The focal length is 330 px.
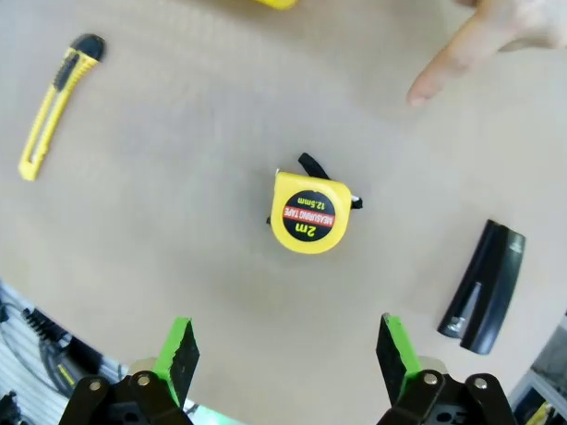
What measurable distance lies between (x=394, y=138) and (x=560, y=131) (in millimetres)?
208

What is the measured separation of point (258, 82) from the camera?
9.91 inches

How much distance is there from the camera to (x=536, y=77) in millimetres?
254

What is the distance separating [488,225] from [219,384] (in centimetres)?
29.8

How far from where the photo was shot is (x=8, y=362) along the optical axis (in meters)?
0.449

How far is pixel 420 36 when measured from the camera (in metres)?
0.247

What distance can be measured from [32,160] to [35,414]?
594mm

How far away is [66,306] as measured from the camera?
0.278 m

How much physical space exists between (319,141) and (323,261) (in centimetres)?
9.8

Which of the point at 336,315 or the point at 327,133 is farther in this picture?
the point at 336,315

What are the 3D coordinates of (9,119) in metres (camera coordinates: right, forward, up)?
(-0.273, 0.245, 0.094)

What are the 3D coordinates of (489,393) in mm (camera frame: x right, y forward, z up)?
(63, 77, -54)

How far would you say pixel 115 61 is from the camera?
0.799 ft

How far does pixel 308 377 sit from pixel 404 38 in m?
0.321

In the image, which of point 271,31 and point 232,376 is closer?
point 271,31

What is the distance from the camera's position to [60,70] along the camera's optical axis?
230 millimetres

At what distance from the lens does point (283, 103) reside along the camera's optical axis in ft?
0.837

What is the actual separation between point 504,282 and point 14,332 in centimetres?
71.9

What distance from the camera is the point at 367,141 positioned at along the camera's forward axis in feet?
0.859

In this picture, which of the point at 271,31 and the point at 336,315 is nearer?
the point at 271,31

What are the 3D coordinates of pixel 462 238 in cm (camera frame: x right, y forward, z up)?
(16.4, 27.8, -2.3)
